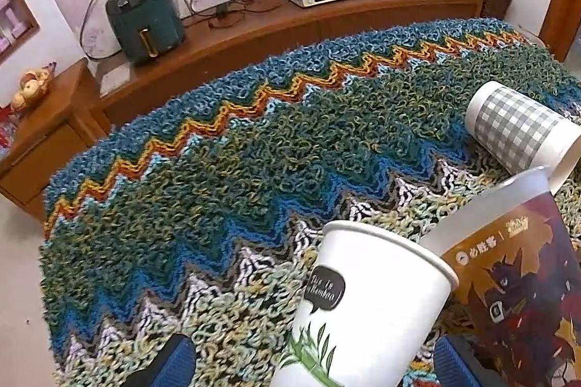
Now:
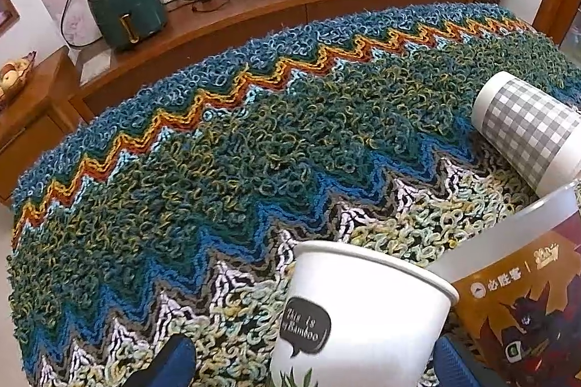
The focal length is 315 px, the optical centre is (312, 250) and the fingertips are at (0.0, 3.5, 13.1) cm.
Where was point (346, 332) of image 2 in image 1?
[357, 296]
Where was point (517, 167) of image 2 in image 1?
[506, 166]
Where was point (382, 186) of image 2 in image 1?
[386, 184]
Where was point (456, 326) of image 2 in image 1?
[452, 304]
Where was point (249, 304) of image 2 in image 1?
[269, 283]
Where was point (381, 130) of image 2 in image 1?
[385, 137]
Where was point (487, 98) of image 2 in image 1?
[477, 105]
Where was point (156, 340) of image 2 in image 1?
[185, 316]
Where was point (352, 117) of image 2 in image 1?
[359, 125]
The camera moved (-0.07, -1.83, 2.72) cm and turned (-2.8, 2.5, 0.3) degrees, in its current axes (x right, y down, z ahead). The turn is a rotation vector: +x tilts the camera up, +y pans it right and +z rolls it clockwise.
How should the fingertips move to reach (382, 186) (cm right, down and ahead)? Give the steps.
In image 1: (386, 184)
Lens distortion: small
With the camera's turn undone = (386, 184) rotated by (2.8, -2.5, -0.3) degrees = (372, 168)
Parallax in y = 168 - 186 = -18 px
Pixels from centre = 168 - 250 = -82 px
Depth = (focal length × move down - pixels from centre × move ahead) / parallax = (315 × (-1.83) - (-82) × 2.72) / (-18) = (-576.45 - (-223.04)) / (-18) = -353.41 / (-18) = 19.6 cm
Right of the camera ≈ 4.5 cm
Down from the camera ≈ -4.1 cm
Offset = (right, down, depth) - fingertips = (4.5, -4.1, 19.6) - (0.0, 3.5, 13.1) = (4.5, -7.6, 6.5) cm
Would closing now pinch that exact spot? no
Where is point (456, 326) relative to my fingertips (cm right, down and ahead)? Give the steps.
In image 1: (452, 304)
Lens distortion: too large to triangulate
Depth by eye ≈ 15.6 cm
Right of the camera ≈ 7.9 cm
Down from the camera ≈ 4.2 cm
Offset = (right, down, depth) - fingertips = (7.9, 4.2, 15.6) - (0.0, 3.5, 13.1) = (7.9, 0.7, 2.5) cm
Would closing now pinch that exact spot? no
